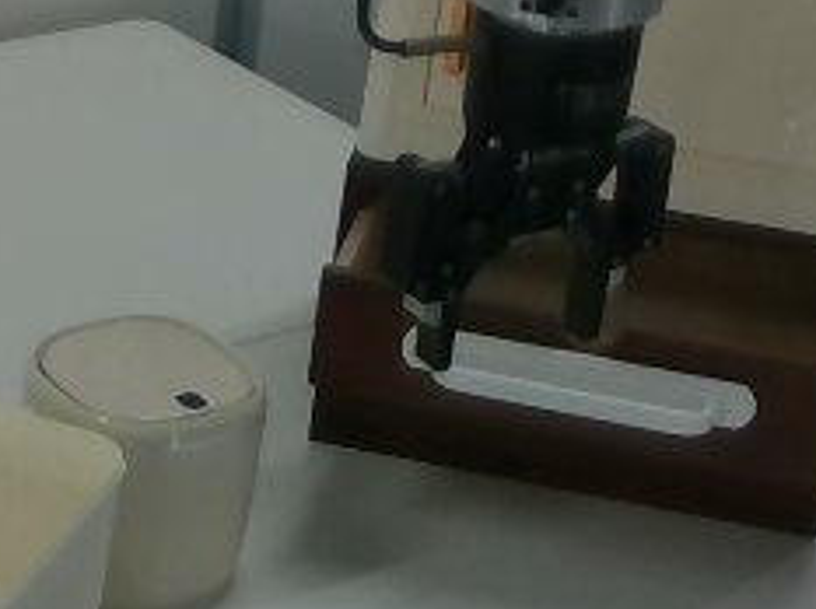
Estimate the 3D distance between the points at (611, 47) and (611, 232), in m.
0.105
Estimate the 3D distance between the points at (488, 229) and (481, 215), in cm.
0.9
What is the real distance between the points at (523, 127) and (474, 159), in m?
0.032
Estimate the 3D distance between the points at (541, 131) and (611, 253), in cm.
10.2
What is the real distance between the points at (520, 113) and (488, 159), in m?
0.028
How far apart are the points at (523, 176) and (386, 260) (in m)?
0.071
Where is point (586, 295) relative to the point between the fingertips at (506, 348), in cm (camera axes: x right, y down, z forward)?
3.9, -2.6, 0.5
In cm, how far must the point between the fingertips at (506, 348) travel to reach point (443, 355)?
4.7
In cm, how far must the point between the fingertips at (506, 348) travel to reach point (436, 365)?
4.7
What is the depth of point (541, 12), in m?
0.891
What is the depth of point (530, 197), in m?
0.953
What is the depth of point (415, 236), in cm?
94.3
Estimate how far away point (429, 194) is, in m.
0.934
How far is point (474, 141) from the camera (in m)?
0.945
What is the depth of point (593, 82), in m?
0.914
